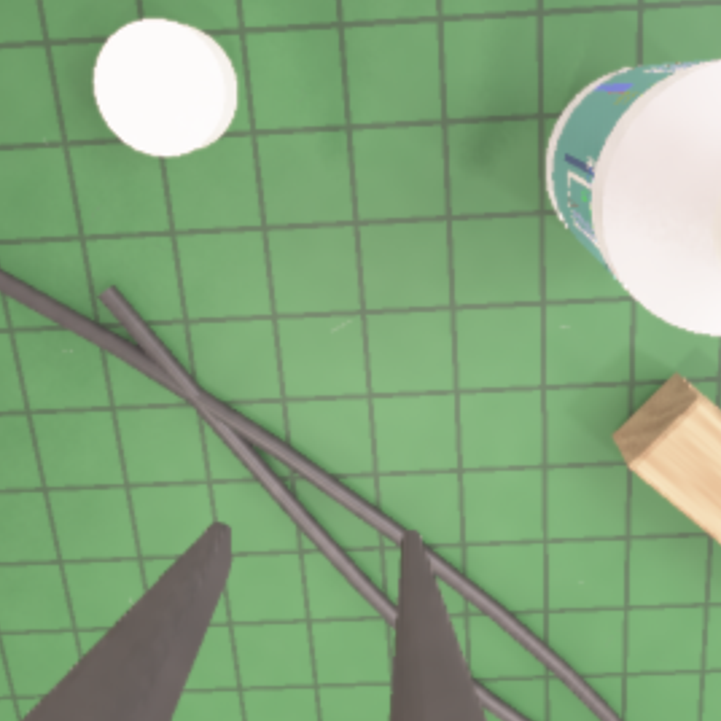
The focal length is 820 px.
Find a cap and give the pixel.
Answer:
[165,87]

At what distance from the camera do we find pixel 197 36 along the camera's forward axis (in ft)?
0.791

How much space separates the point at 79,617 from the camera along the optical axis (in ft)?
1.081

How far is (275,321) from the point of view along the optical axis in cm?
28.4

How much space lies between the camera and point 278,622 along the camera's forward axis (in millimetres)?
324

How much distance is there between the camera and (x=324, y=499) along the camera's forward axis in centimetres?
30.5

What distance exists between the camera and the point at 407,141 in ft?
0.858

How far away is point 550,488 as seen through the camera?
11.68 inches

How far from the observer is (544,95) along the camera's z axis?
0.254m

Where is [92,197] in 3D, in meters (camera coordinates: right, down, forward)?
(-0.087, -0.054, 0.276)

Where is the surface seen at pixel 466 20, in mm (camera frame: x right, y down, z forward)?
(33, -104, 249)
